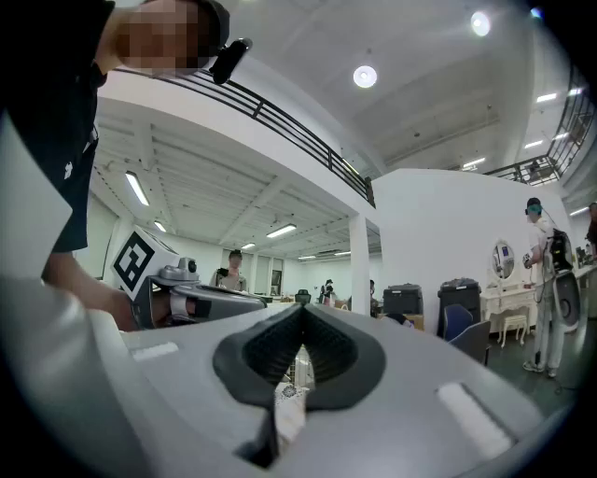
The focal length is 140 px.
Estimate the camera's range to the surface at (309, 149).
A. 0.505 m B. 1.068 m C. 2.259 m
C
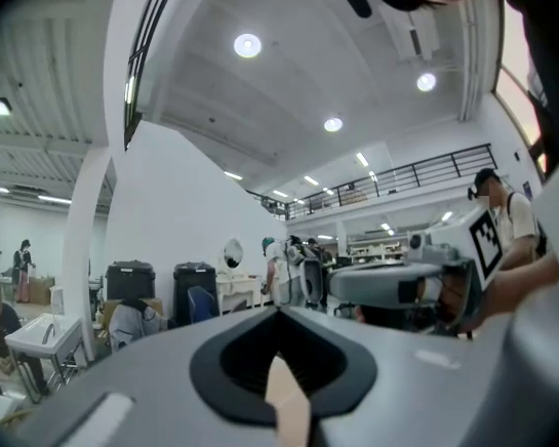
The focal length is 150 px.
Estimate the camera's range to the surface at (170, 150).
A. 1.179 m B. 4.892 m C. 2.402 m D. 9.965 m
C
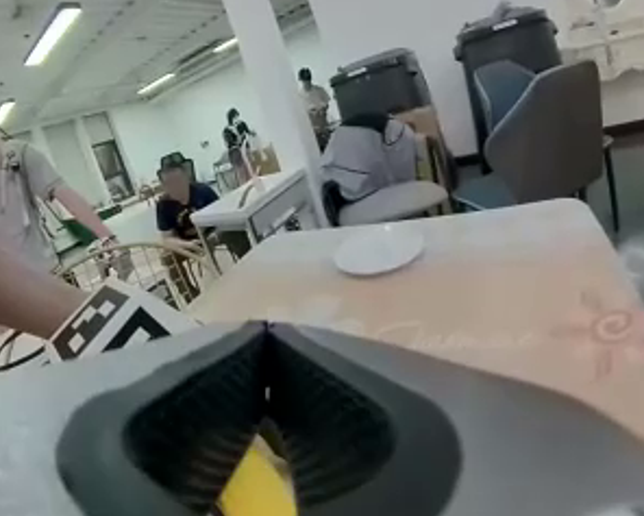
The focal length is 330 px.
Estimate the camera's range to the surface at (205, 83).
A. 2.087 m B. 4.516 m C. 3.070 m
B
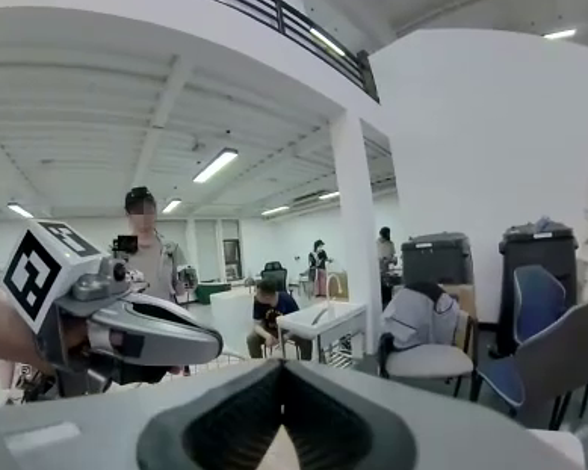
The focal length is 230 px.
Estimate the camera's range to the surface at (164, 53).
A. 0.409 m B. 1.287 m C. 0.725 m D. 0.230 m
B
